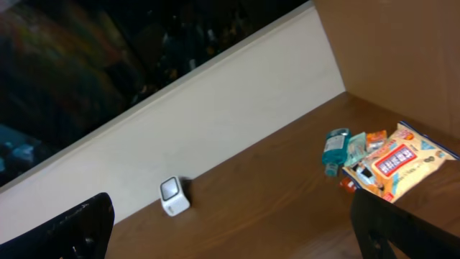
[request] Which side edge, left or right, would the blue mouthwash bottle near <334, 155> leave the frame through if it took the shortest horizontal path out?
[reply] right
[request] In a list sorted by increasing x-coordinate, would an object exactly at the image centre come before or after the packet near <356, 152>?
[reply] before
